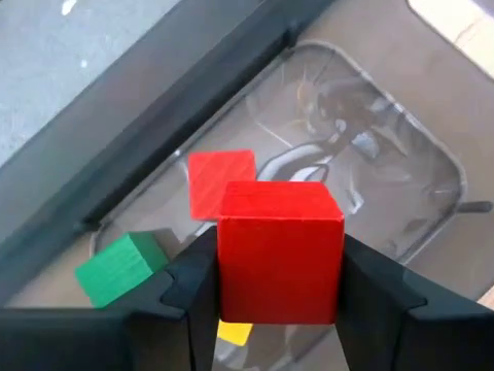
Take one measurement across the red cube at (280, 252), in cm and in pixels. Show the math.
Physical size ≈ 3.9 cm
Opposite edges: (280, 181), (280, 324)
Apparent size = 324 - 181 = 143 px
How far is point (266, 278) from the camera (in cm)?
8.0
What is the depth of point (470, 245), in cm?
16.6
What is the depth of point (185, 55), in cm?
16.5
